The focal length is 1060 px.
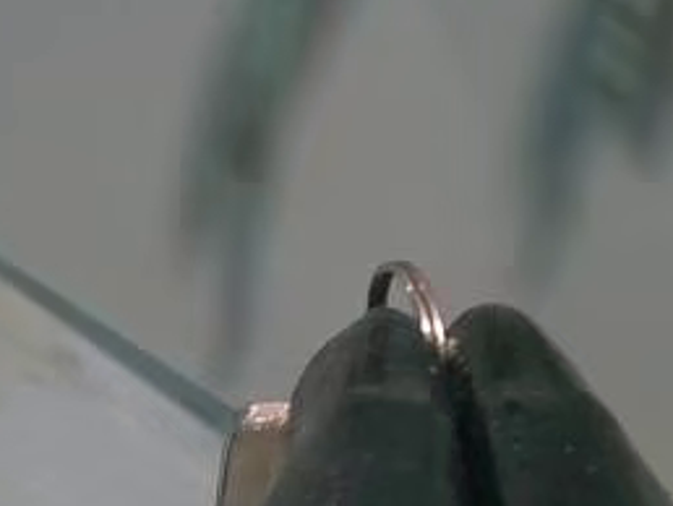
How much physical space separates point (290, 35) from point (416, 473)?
0.117m

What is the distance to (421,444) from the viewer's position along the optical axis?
0.071 metres

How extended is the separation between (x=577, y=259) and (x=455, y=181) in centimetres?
2.3

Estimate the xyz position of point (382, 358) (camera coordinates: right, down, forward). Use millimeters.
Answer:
(4, 8, 83)

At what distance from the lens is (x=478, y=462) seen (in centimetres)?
7.2

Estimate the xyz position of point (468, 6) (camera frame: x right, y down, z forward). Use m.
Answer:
(0.019, -0.035, 0.149)

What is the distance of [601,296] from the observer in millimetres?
143

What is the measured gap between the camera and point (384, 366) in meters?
0.081

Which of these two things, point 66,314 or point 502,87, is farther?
point 66,314

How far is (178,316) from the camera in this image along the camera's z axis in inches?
8.32

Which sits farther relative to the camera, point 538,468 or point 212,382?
point 212,382

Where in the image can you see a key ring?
(416,296)

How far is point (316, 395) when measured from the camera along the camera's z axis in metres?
0.082

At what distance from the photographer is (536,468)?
0.226 feet

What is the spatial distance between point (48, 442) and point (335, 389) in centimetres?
20.0

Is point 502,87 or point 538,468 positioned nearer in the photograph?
point 538,468

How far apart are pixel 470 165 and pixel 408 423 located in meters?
0.086

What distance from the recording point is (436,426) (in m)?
0.074
